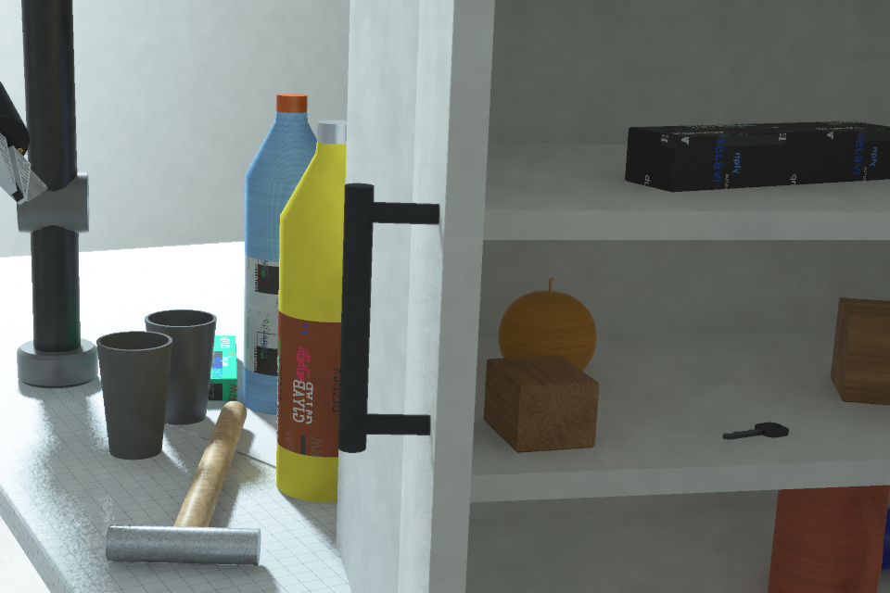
> From this vantage point, how far off is the hammer at (x=195, y=513)?
It's roughly 103.5cm from the lens.
> From this vantage point, how far off is the block at (x=540, y=403)?
It's roughly 78.9cm from the lens.
> From this vantage point, how far off is the key at (x=760, y=431)?
It's roughly 84.2cm from the lens.
> From this vantage point, how far off is the spot at pixel (x=341, y=473)?
It's roughly 102.3cm from the lens.
> From this vantage point, how far off is the spot at pixel (x=856, y=231)?
It's roughly 76.9cm from the lens.
> From this vantage point, how far off is the mug at (x=829, y=539)?
It's roughly 91.8cm from the lens.
